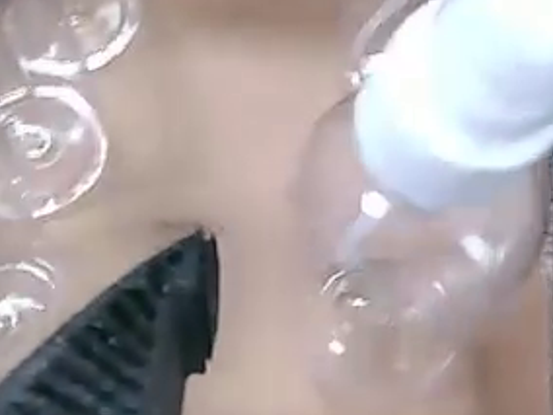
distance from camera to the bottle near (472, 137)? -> 110 mm
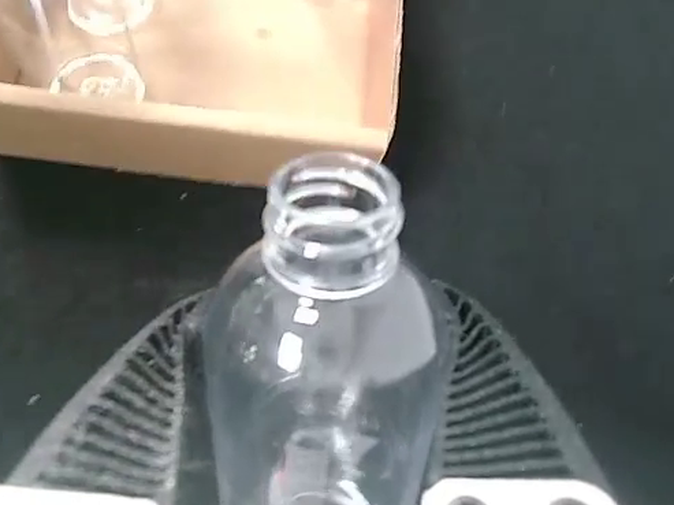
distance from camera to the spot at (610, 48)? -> 287 mm
